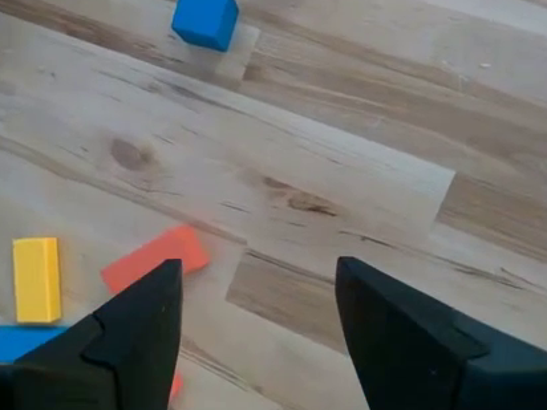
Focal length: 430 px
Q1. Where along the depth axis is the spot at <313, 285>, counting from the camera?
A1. roughly 11.2 inches

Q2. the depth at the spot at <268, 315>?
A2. roughly 11.4 inches

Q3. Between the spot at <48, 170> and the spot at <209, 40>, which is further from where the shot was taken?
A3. the spot at <48, 170>

